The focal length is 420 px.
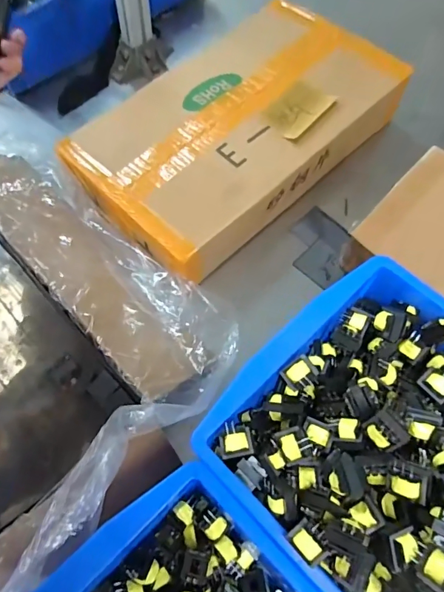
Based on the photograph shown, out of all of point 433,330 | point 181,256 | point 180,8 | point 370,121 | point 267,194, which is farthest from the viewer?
point 180,8

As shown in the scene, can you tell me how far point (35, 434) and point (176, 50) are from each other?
55.4 cm

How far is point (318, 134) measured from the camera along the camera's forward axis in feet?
1.52

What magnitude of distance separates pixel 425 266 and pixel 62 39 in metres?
0.55

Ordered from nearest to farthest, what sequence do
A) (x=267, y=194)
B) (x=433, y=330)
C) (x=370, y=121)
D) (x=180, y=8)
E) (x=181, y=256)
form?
(x=433, y=330) → (x=181, y=256) → (x=267, y=194) → (x=370, y=121) → (x=180, y=8)

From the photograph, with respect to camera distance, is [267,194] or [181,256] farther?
[267,194]

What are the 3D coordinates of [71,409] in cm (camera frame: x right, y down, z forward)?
(-14.1, 10.6, 37.8)

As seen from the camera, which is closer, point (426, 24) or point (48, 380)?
point (48, 380)

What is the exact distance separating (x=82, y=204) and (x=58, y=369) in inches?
6.74

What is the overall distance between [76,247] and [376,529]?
34.9 centimetres

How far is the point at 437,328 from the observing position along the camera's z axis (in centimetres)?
34.8

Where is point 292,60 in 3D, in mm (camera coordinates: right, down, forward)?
(78, -265, 502)

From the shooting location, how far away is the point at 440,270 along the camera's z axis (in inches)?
14.90

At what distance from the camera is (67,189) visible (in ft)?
1.40

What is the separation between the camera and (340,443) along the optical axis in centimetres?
28.7

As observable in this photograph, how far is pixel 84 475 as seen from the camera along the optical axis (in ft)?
0.93

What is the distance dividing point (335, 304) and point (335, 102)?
245mm

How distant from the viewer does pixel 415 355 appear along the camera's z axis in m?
0.36

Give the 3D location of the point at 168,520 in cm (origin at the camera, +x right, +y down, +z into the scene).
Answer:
(-4.2, 17.4, 31.1)

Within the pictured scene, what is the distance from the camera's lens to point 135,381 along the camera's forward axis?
12.99 inches

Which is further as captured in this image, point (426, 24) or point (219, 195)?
point (426, 24)

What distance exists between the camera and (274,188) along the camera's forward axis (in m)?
0.43

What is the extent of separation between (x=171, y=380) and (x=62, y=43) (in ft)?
1.69
